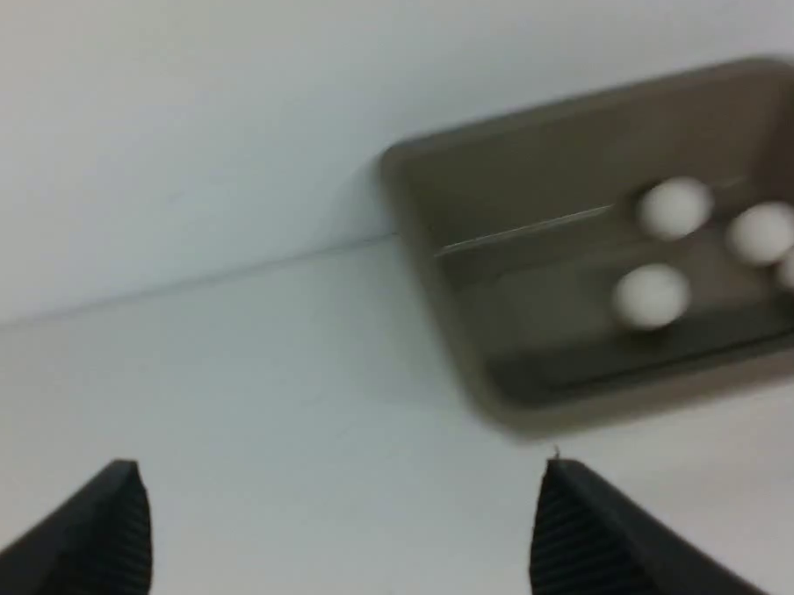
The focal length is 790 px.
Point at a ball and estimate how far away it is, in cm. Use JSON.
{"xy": [651, 290], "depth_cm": 50.6}
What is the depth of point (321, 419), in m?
0.524
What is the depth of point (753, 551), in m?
0.442
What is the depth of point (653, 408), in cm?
41.3
